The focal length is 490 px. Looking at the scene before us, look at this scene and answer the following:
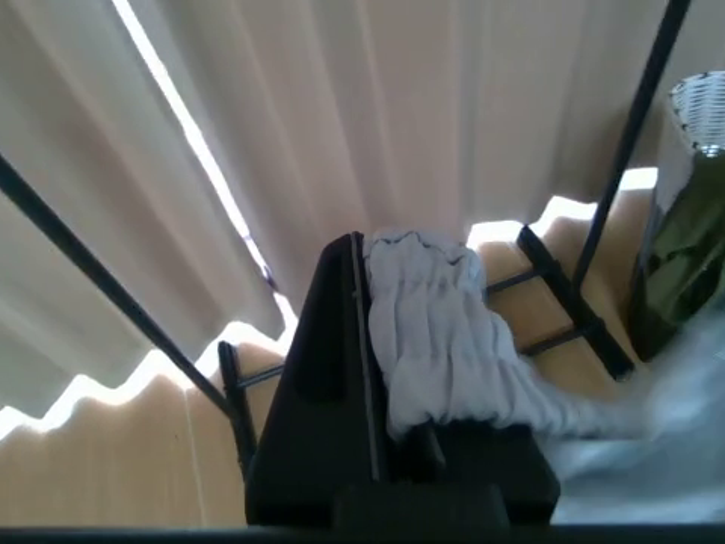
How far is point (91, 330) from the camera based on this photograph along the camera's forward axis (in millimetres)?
940

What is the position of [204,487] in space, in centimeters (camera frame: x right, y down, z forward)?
(-31.2, 42.4, 94.9)

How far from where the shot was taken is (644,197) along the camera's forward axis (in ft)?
3.91

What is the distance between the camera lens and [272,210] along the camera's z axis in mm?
849

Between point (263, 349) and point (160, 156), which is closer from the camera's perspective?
point (160, 156)

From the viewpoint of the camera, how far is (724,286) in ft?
2.14

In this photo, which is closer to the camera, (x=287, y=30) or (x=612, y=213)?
(x=287, y=30)

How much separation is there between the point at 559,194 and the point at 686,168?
445 mm

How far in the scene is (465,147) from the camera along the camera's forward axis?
2.941 feet

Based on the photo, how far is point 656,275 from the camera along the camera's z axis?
0.70m

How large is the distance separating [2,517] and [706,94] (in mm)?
1503

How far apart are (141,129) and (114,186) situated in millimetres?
122

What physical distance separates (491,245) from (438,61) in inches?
21.01

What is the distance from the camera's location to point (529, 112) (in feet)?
2.92

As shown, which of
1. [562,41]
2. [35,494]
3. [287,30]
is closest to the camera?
[287,30]

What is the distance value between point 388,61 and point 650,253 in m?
0.46

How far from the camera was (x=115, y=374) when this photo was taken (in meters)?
1.06

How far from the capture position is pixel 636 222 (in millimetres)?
1147

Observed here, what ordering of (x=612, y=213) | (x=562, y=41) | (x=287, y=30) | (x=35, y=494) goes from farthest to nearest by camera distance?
(x=612, y=213)
(x=35, y=494)
(x=562, y=41)
(x=287, y=30)

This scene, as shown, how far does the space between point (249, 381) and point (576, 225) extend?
820mm

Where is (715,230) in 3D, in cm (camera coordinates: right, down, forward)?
(41.7, -4.9, 60.5)

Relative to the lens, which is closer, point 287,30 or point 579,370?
point 287,30

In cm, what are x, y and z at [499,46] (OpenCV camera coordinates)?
(20.8, -34.7, 76.6)
